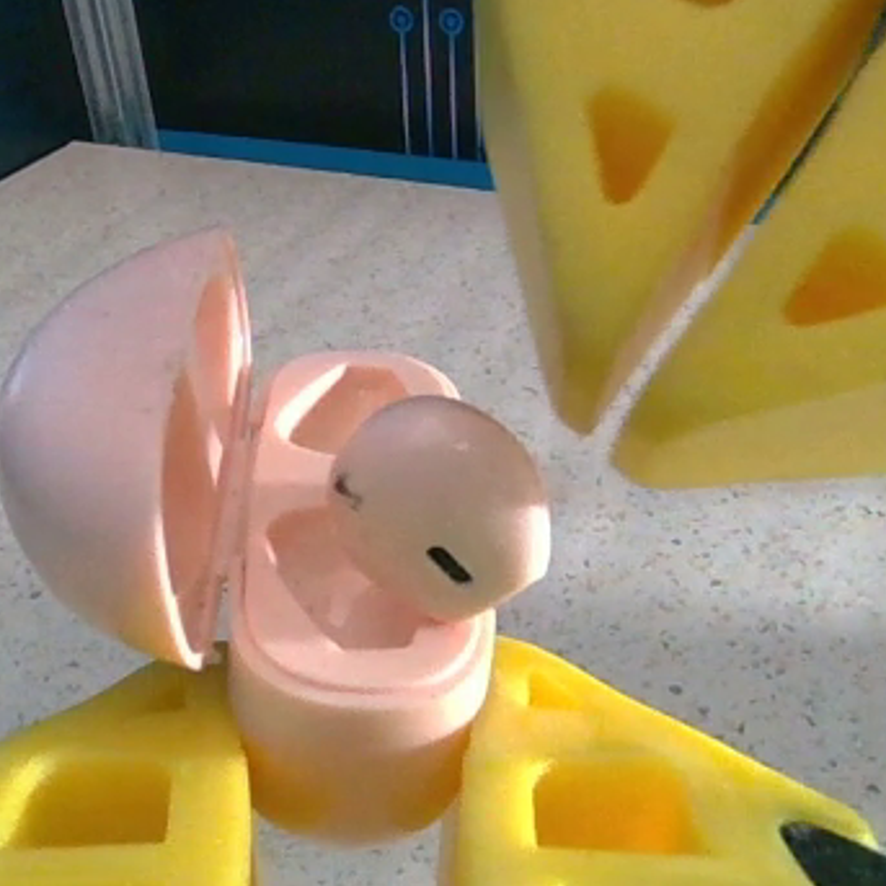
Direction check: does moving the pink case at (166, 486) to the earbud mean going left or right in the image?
Right

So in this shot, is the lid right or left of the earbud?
Left

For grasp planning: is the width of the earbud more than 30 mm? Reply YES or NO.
NO

